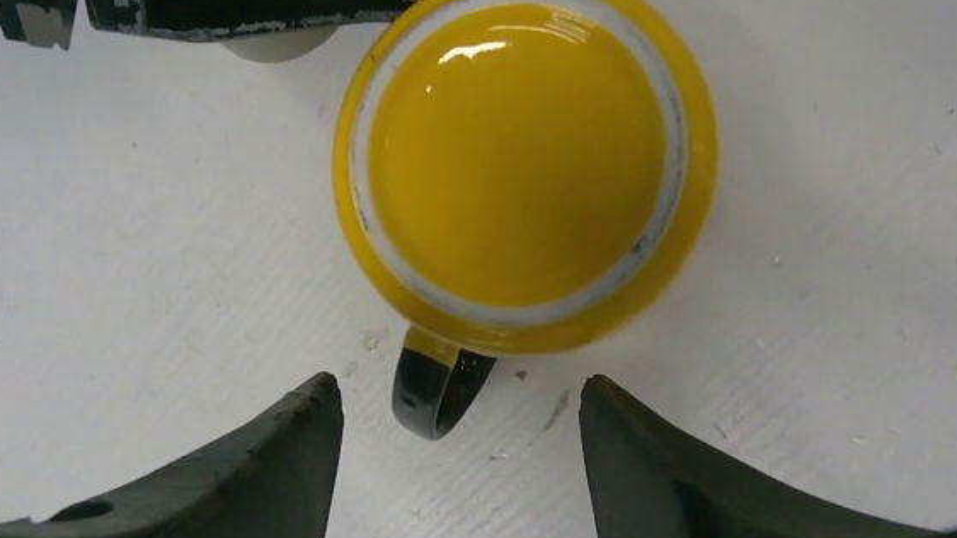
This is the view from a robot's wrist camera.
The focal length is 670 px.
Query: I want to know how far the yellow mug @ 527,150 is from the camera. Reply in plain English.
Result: From the lens, the yellow mug @ 527,150 is about 138 millimeters away.
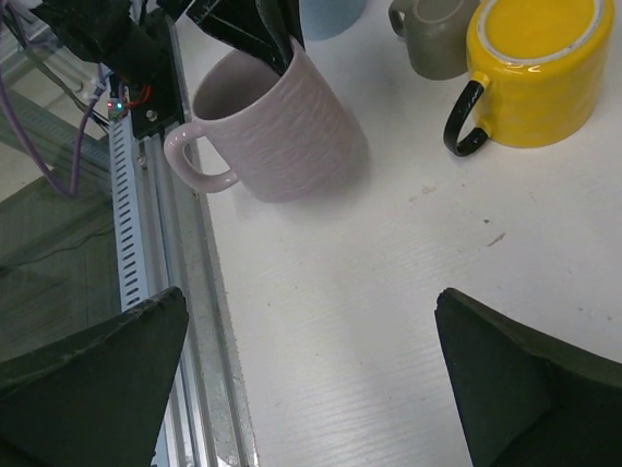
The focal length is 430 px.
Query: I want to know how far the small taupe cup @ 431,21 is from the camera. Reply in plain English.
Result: From the lens, the small taupe cup @ 431,21 is about 330 millimeters away.
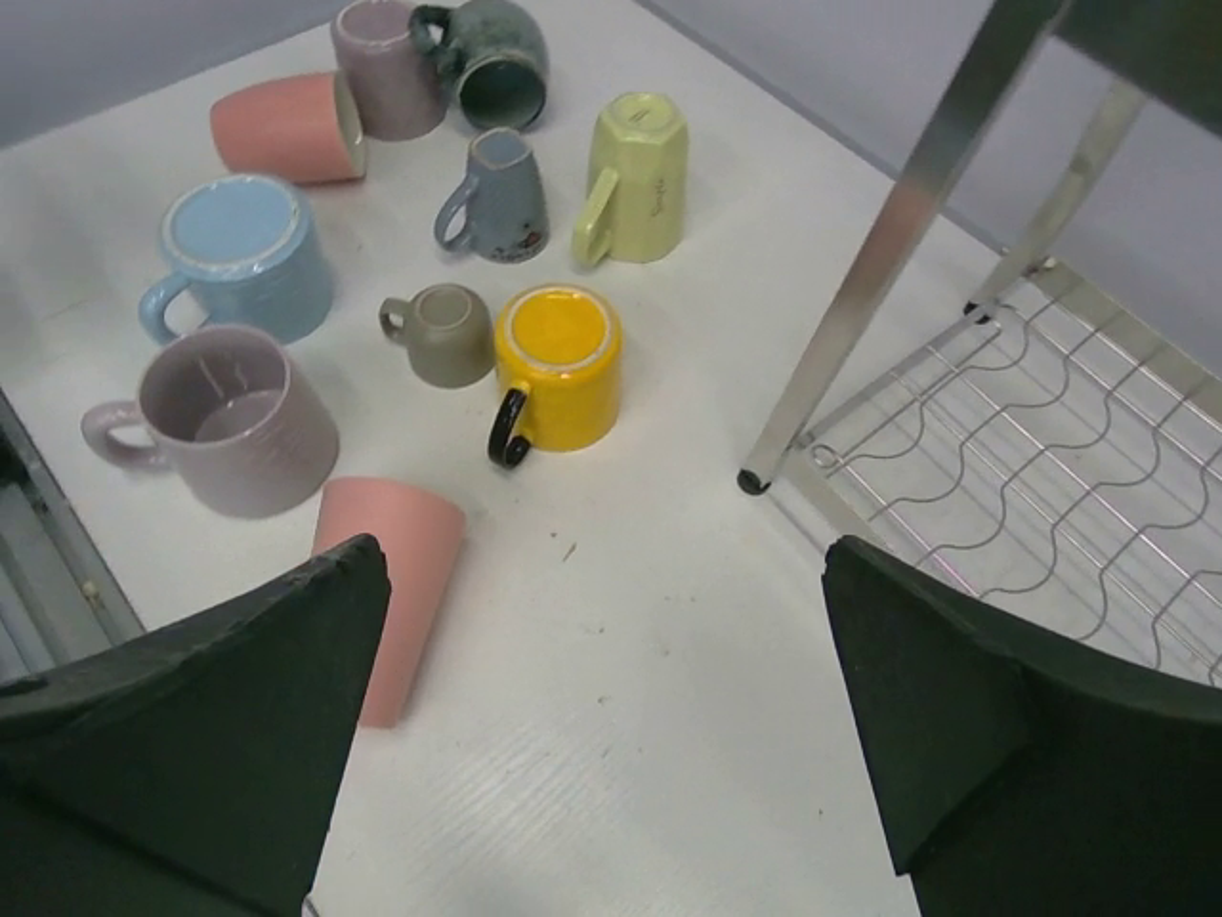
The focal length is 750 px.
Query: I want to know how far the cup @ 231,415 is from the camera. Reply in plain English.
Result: From the lens, the cup @ 231,415 is about 505 millimeters away.
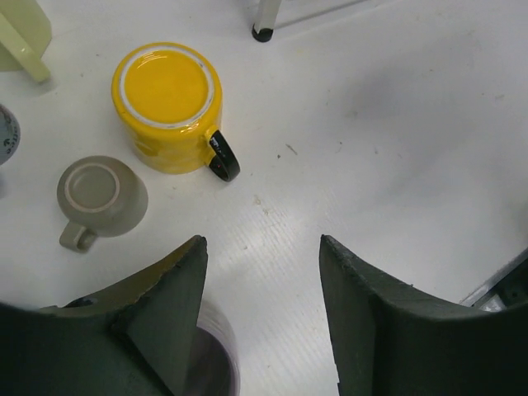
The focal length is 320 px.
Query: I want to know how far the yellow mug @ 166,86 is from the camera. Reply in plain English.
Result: From the lens, the yellow mug @ 166,86 is about 245 millimeters away.
